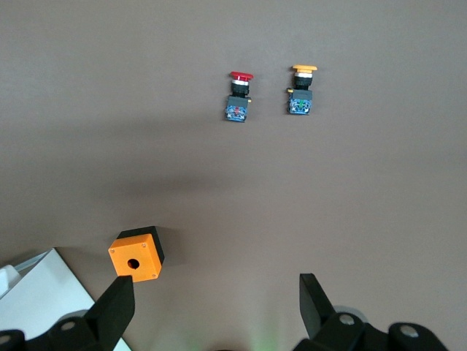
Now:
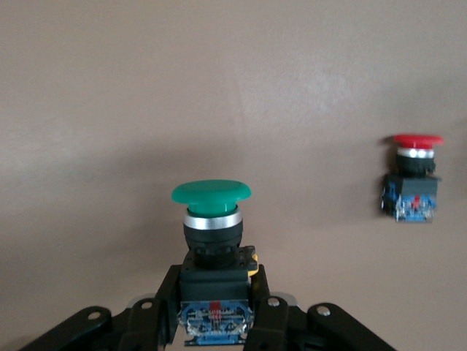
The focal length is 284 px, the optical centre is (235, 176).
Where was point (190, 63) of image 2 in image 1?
[120, 14]
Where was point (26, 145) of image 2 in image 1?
[22, 49]
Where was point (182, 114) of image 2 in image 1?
[115, 44]
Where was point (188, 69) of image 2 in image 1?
[119, 17]
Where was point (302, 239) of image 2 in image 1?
[180, 127]
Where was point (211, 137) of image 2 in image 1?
[131, 60]
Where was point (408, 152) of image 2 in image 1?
[235, 81]
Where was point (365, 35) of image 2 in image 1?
[220, 11]
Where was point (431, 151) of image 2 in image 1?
[246, 82]
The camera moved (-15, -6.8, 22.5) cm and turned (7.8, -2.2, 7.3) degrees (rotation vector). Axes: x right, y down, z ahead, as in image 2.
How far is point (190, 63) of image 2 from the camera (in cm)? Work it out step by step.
Same point in image 1: (120, 14)
Lens distortion: small
Without the rotation = (120, 14) rotated by (-7.8, 2.2, -7.3) degrees = (123, 77)
Disparity in x = 123 - 190 = -67 px
Pixels from centre = 123 - 235 = -112 px
Depth = (focal length · move right - pixels from centre · move ahead) / disparity = (284 · (-15) - (-112) · 22.5) / (-67) = (-4260 - (-2520)) / (-67) = -1740 / (-67) = 26.0 cm
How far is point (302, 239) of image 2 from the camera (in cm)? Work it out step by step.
Same point in image 1: (180, 127)
Lens distortion: small
Without the rotation = (180, 127) rotated by (-7.8, 2.2, -7.3) degrees = (189, 173)
Disparity in x = 189 - 302 = -113 px
Pixels from centre = 189 - 235 = -46 px
Depth = (focal length · move right - pixels from centre · move ahead) / disparity = (284 · (-15) - (-46) · 22.5) / (-113) = (-4260 - (-1035)) / (-113) = -3225 / (-113) = 28.5 cm
